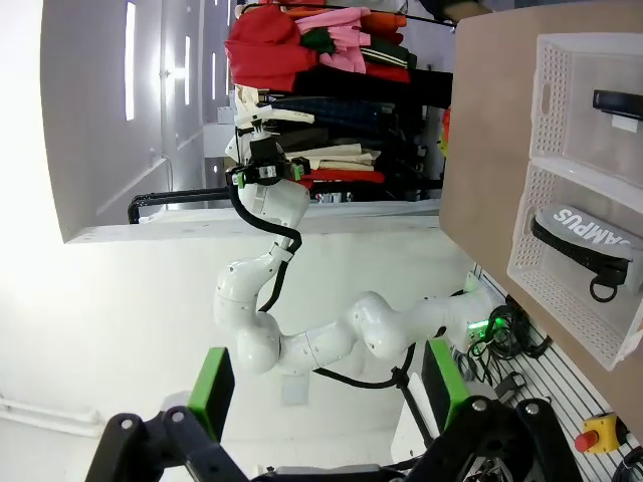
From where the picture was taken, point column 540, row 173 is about 0.5 m away.
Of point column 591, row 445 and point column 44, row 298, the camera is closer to point column 591, row 445.
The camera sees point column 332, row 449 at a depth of 2.4 m.
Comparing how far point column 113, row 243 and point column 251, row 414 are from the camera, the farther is point column 251, row 414.
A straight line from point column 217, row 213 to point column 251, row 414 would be 1.4 m long.
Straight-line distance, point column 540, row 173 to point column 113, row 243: 1.9 m.
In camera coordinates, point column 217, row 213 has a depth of 2.2 m.
